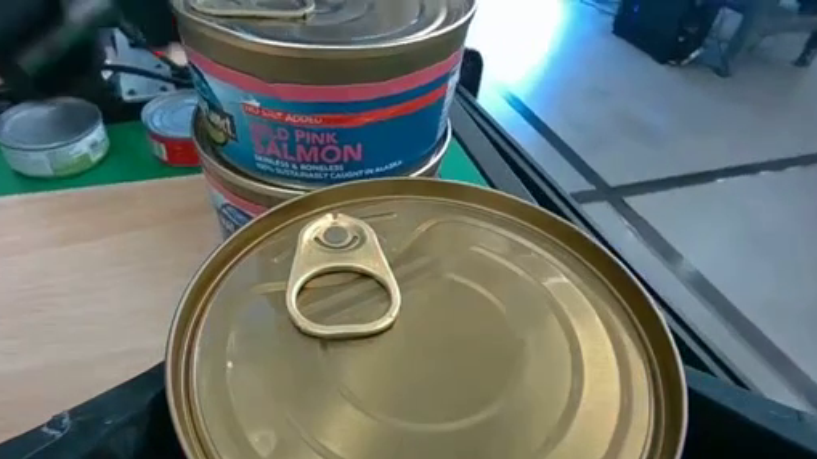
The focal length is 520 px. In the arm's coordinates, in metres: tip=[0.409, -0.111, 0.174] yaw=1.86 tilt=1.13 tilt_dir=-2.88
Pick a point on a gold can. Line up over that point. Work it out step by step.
Gold can: pixel (424, 377)
Spot straight below the gripper: (426, 378)
Error right in the picture ≈ -0.003 m
Error up in the picture ≈ -0.014 m
Picture right, in the arm's axes = (cos(yaw), sin(yaw)) = (cos(1.86), sin(1.86)) = (-0.285, 0.958)
Picture up, in the arm's axes = (-sin(yaw), cos(yaw)) = (-0.958, -0.285)
Move = error right × picture right + error up × picture up = -0.003 × (-0.285, 0.958) + (-0.014) × (-0.958, -0.285) = (0.014, 0.001) m
New position = tip + move = (0.409, -0.111) + (0.014, 0.001) = (0.423, -0.110) m
Distance to move = √(0.014² + 0.001²) = 0.014 m
Lined up before the move (within 0.02 m)? 0.014 < 0.02, so yes
